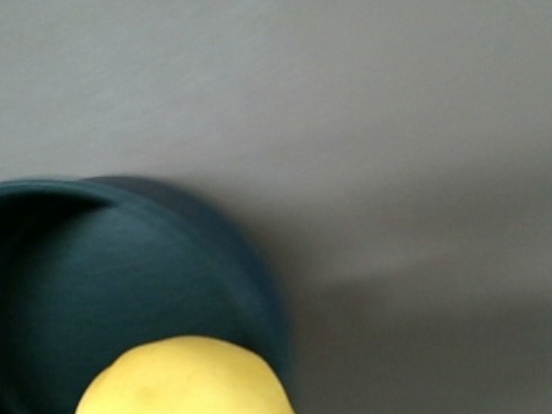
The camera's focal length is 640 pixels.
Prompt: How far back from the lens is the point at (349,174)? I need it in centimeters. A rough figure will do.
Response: 28 centimeters

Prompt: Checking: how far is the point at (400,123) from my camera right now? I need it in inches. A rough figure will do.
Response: 11 inches

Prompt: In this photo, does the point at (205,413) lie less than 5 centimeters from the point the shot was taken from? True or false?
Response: false

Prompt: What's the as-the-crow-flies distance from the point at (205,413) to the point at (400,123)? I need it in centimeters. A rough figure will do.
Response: 19 centimeters

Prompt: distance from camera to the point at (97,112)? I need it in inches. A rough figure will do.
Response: 12 inches

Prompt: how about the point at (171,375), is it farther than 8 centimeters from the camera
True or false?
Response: true

